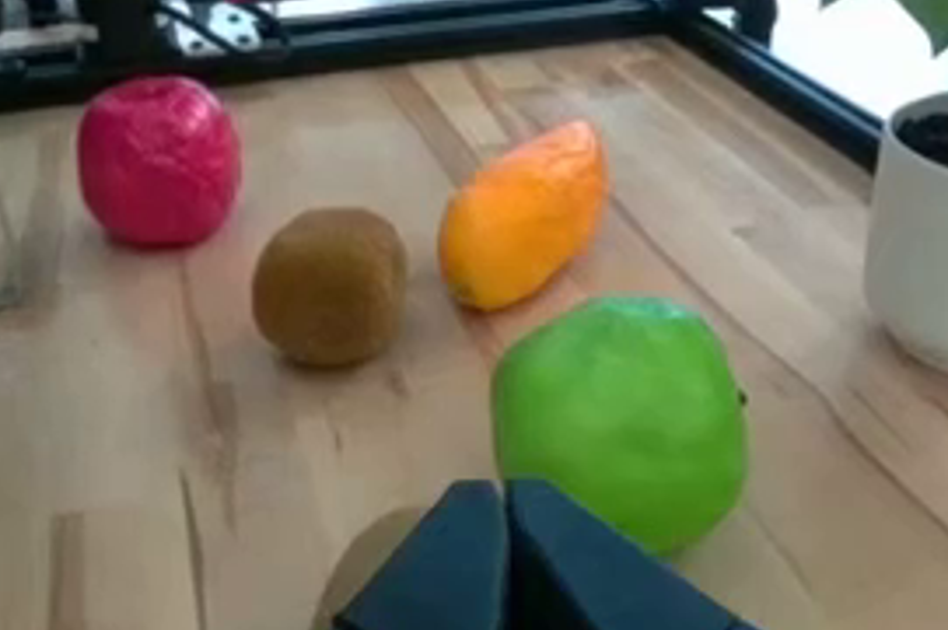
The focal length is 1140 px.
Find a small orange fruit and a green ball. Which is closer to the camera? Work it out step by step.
Small orange fruit: at (526, 211), depth ≈ 46.6 cm
Green ball: at (617, 407), depth ≈ 30.9 cm
Comparison: 30.9 < 46.6
Closer to the camera: green ball
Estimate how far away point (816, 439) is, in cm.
39.6
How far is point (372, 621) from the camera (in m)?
0.076
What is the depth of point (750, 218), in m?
0.543
